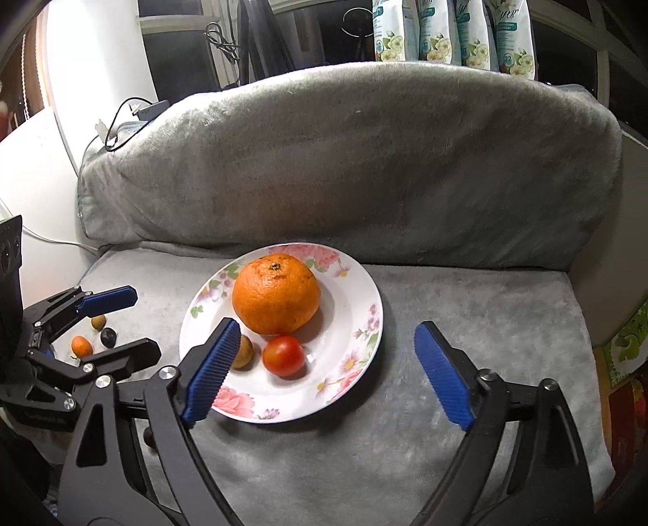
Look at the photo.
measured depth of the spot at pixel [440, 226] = 21 cm
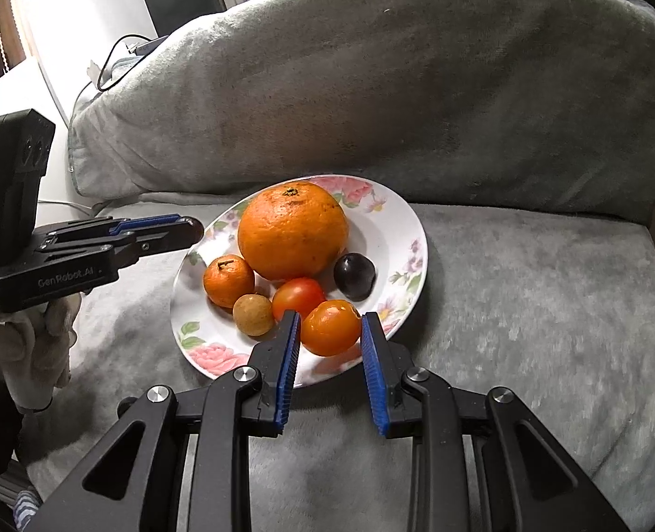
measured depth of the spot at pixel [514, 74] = 12 cm
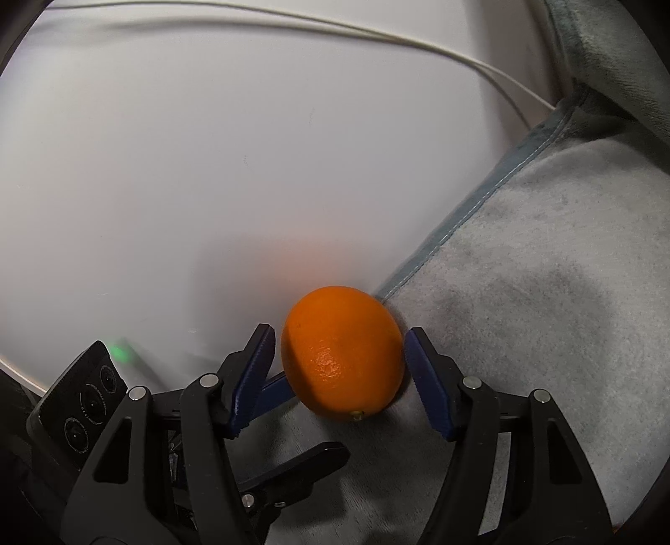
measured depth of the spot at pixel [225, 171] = 9 cm
